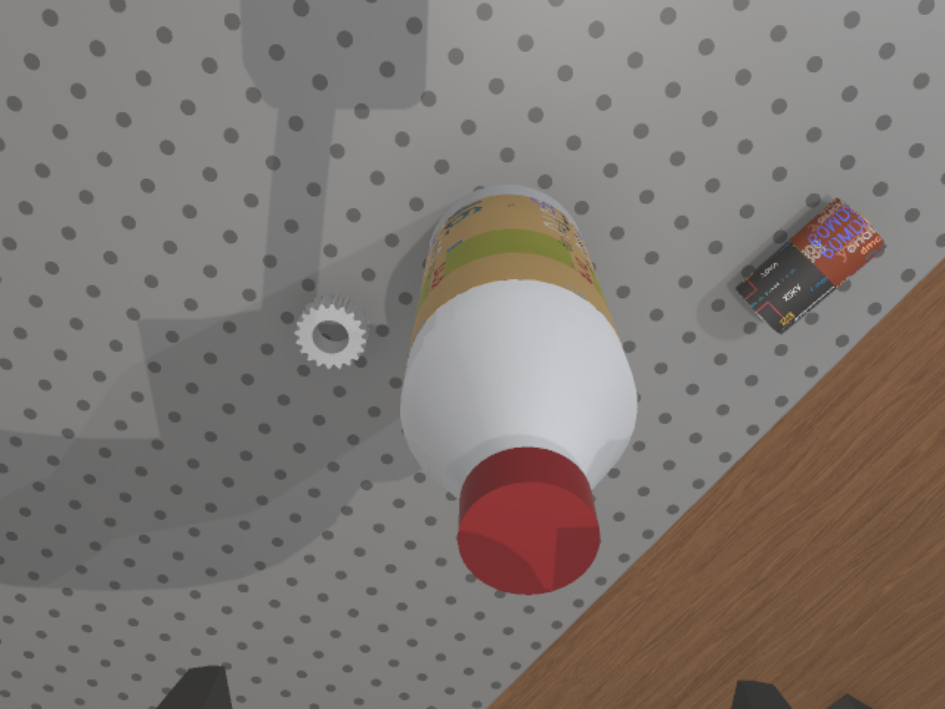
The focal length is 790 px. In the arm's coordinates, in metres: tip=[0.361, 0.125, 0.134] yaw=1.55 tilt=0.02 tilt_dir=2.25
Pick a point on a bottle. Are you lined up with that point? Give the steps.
Bottle: at (517, 387)
Where the gripper would land: (480, 424)
Offset right in the picture ≈ 0.009 m
Offset up in the picture ≈ 0.007 m
Picture right, in the arm's axes = (cos(yaw), sin(yaw)) = (cos(1.55), sin(1.55)) = (0.021, 1.000)
Picture up, in the arm's axes = (-sin(yaw), cos(yaw)) = (-1.000, 0.021)
Move = offset right × picture right + offset up × picture up = 0.009 × (0.021, 1.000) + 0.007 × (-1.000, 0.021) = (-0.007, 0.009) m
Goal = tip + move = (0.361, 0.125) + (-0.007, 0.009) = (0.354, 0.134) m
Distance to move = √((-0.007)² + 0.009²) = 0.011 m
Lined up (within 0.02 m)? 0.011 < 0.02, so yes
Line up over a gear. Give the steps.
Gear: at (325, 346)
Where the gripper would land: (480, 424)
Offset right in the picture ≈ -0.064 m
Offset up in the picture ≈ -0.048 m, after correcting for the viewing angle (in raw pixels, the point is above the landing spot)
Picture right, in the arm's axes = (cos(yaw), sin(yaw)) = (cos(1.55), sin(1.55)) = (0.021, 1.000)
Picture up, in the arm's axes = (-sin(yaw), cos(yaw)) = (-1.000, 0.021)
Move = offset right × picture right + offset up × picture up = -0.064 × (0.021, 1.000) + (-0.048) × (-1.000, 0.021) = (0.047, -0.065) m
Goal = tip + move = (0.361, 0.125) + (0.047, -0.065) = (0.408, 0.060) m
Distance to move = √(0.047² + (-0.065)²) = 0.080 m
Lined up already (within 0.02 m)? 0.080 ≥ 0.02, so no
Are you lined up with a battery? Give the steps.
Battery: at (811, 266)
Where the gripper would land: (480, 424)
Offset right in the picture ≈ 0.124 m
Offset up in the picture ≈ -0.004 m
Picture right, in the arm's axes = (cos(yaw), sin(yaw)) = (cos(1.55), sin(1.55)) = (0.021, 1.000)
Picture up, in the arm's axes = (-sin(yaw), cos(yaw)) = (-1.000, 0.021)
Move = offset right × picture right + offset up × picture up = 0.124 × (0.021, 1.000) + (-0.004) × (-1.000, 0.021) = (0.007, 0.124) m
Goal = tip + move = (0.361, 0.125) + (0.007, 0.124) = (0.368, 0.249) m
Distance to move = √(0.007² + 0.124²) = 0.124 m
Lined up (within 0.02 m)? 0.124 ≥ 0.02, so no
